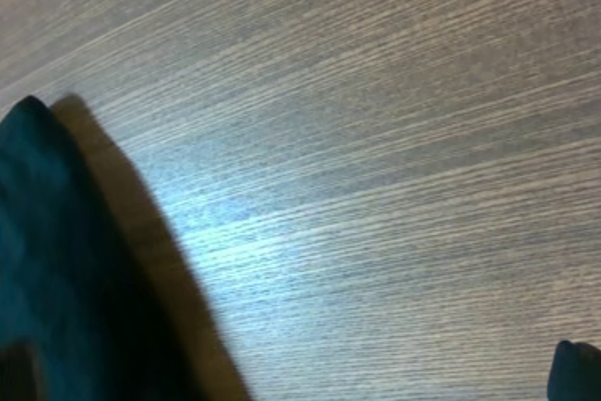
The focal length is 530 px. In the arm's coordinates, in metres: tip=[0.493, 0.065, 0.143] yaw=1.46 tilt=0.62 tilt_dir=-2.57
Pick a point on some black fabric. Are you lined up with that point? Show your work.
Black fabric: at (49, 255)
Spot straight below the gripper: (451, 264)
Error right in the picture ≈ -0.227 m
Error up in the picture ≈ -0.005 m
Picture right, in the arm's axes = (cos(yaw), sin(yaw)) = (cos(1.46), sin(1.46)) = (0.111, 0.994)
Picture up, in the arm's axes = (-sin(yaw), cos(yaw)) = (-0.994, 0.111)
Move = error right · picture right + error up · picture up = -0.227 · (0.111, 0.994) + (-0.005) · (-0.994, 0.111) = (-0.020, -0.226) m
New position = tip + move = (0.493, 0.065) + (-0.020, -0.226) = (0.473, -0.161) m
Length of the move = √((-0.020)² + (-0.226)²) = 0.227 m
Lined up (within 0.02 m)? 0.227 ≥ 0.02, so no
